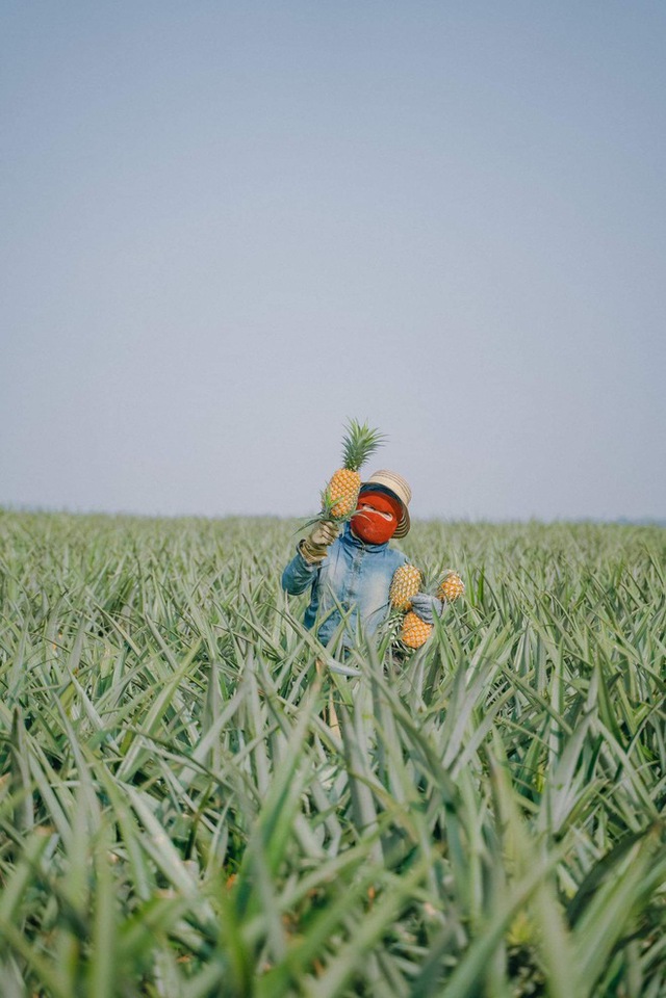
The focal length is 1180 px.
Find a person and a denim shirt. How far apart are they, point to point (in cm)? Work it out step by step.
Person: at (355, 565), depth ≈ 417.8 cm
Denim shirt: at (346, 585), depth ≈ 414.8 cm
Gap in the image plane ≈ 7.9 cm
Depth gap = 417.8 − 414.8 = 3.0 cm
Total distance = √(gap in the image plane² + depth gap²) = √(7.9² + 3.0²) = 8.5 cm
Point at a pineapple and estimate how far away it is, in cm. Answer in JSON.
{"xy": [349, 470], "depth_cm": 385.6}
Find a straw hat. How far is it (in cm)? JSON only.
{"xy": [395, 491], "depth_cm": 416.7}
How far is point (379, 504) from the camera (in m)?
4.184
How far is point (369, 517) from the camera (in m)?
4.152
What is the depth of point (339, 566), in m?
4.169
